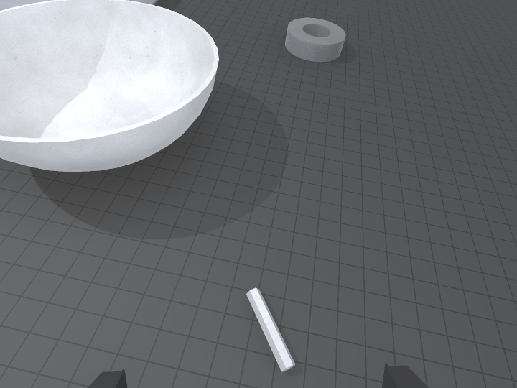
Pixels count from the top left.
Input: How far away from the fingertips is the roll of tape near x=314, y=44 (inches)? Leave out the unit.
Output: 12.2
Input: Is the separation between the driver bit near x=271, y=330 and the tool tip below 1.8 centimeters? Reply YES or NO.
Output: NO
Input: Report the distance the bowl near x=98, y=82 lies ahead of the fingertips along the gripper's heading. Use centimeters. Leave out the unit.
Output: 18.5
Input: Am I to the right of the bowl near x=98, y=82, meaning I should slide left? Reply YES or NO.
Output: YES
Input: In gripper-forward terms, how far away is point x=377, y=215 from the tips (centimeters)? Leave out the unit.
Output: 9.8
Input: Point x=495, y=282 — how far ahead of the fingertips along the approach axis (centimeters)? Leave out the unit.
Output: 6.3
